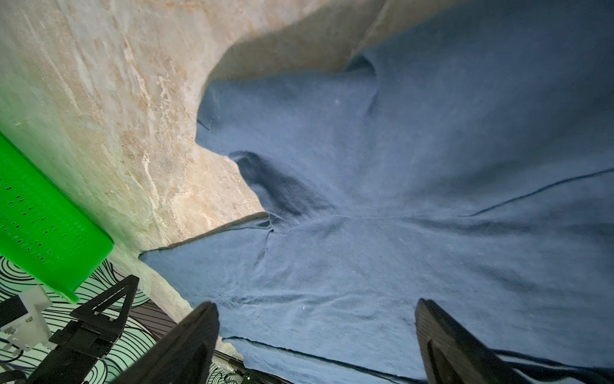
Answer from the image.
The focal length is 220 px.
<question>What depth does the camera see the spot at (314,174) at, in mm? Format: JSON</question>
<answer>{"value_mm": 122}</answer>
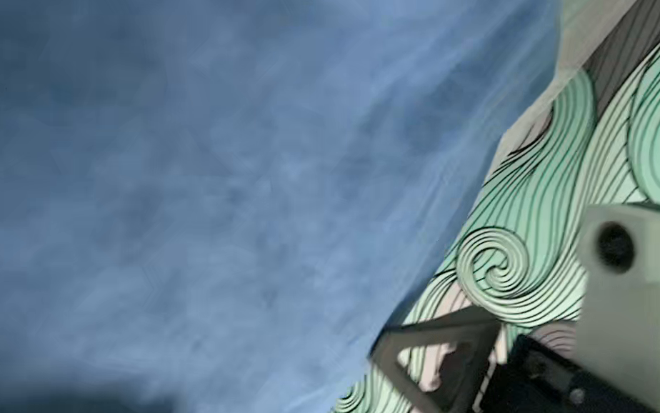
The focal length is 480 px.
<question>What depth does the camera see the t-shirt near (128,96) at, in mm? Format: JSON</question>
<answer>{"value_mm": 55}</answer>
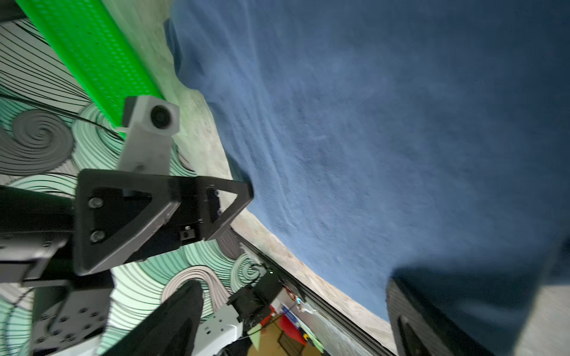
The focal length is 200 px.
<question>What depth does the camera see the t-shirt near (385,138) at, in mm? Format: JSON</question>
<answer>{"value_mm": 66}</answer>
